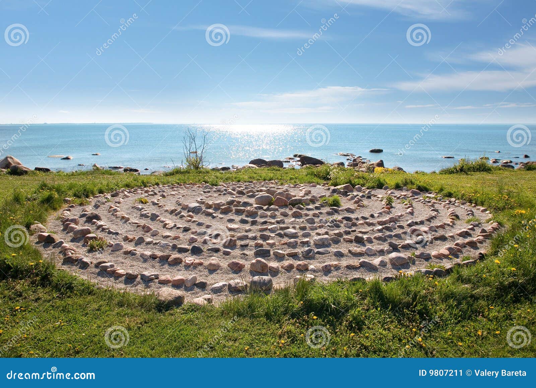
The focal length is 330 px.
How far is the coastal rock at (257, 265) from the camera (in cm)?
621.1
